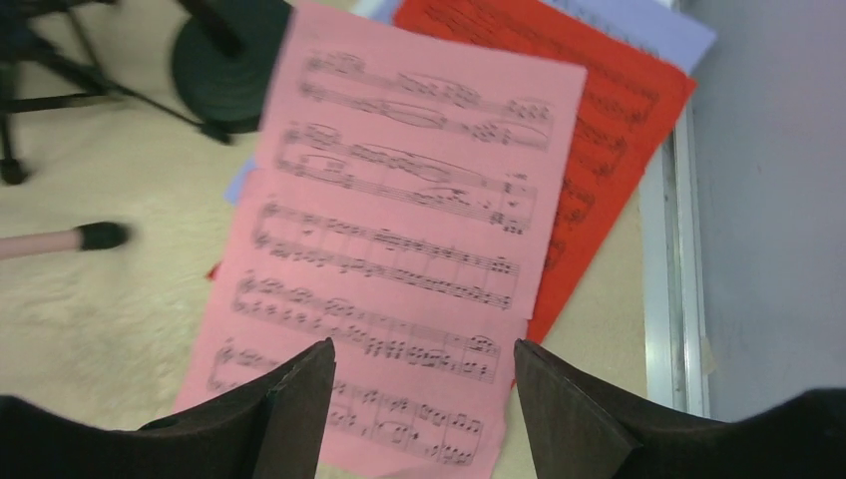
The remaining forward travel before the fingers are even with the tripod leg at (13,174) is 0.184 metres.
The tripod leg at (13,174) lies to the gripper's left.
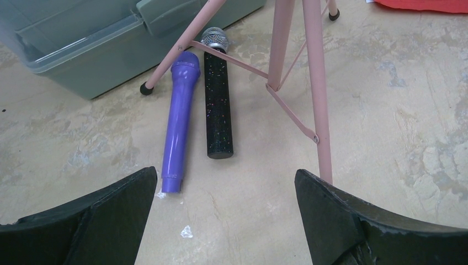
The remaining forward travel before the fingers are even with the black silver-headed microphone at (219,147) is 0.133 metres.
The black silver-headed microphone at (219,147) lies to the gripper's left.
